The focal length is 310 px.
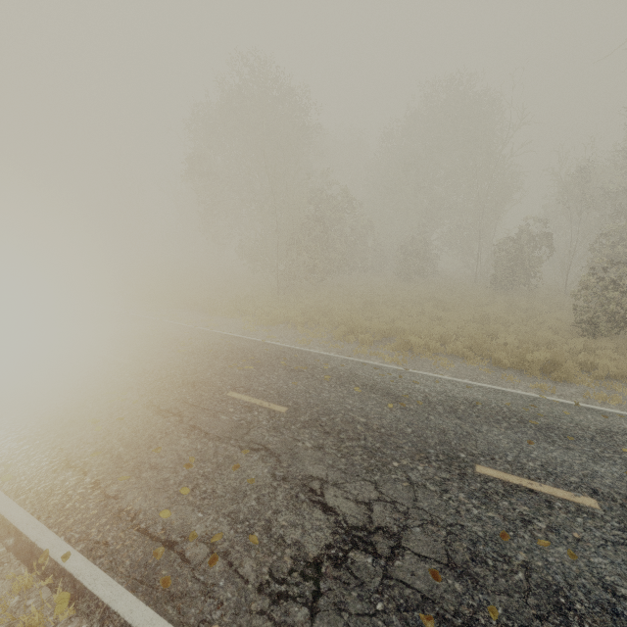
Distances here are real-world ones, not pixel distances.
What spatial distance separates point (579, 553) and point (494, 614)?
4.85 ft

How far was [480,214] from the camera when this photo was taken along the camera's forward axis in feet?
75.8

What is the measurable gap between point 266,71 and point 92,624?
26.0 metres

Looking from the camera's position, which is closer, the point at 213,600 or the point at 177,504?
the point at 213,600

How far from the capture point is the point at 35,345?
966 centimetres

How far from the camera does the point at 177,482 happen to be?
4598 mm

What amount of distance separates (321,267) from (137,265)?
785 inches

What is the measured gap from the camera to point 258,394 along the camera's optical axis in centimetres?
705

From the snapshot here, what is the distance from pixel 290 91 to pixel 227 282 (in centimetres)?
1399

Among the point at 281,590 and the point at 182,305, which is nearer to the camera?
the point at 281,590

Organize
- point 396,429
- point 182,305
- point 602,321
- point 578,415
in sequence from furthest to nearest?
point 182,305 > point 602,321 > point 578,415 > point 396,429

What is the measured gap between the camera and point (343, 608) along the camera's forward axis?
10.2ft

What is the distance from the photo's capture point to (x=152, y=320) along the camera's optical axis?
42.4 feet

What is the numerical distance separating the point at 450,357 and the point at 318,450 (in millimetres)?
6717

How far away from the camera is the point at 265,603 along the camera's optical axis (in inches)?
124

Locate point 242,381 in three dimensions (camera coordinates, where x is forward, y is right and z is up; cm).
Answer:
(764, -173, -166)

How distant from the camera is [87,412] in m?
6.25

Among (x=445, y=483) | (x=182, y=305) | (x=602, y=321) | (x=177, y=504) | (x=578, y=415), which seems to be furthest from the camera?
(x=182, y=305)

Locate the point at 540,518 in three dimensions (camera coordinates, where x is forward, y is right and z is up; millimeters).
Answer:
(4086, 2956, -2675)

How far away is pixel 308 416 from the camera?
20.4ft

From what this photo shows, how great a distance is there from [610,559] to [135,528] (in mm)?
5636

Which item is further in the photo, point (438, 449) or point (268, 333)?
point (268, 333)

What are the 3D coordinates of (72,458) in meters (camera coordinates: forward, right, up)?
(5.04, -3.87, -2.34)
